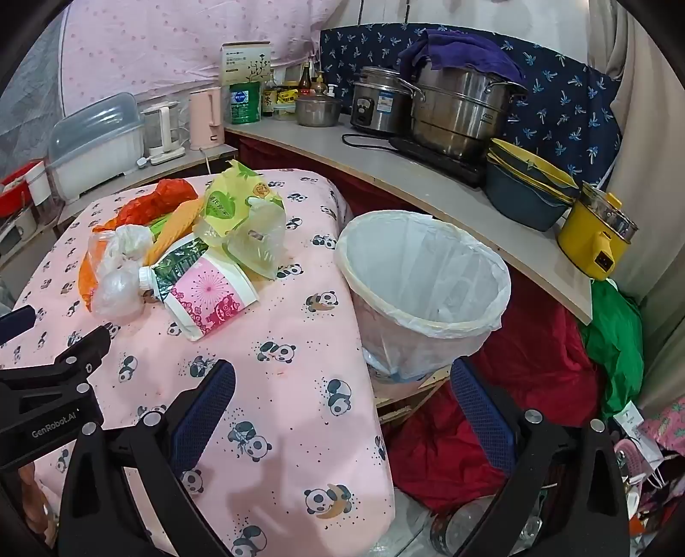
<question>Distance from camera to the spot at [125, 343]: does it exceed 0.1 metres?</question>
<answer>yes</answer>
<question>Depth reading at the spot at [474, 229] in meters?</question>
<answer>0.412 metres</answer>
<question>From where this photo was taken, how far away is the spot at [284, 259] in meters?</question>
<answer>0.339 metres</answer>
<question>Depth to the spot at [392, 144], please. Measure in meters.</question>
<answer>0.656 metres</answer>
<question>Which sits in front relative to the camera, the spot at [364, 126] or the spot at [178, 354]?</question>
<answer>the spot at [178, 354]</answer>
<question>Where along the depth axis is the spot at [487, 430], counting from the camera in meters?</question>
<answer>0.071 metres</answer>
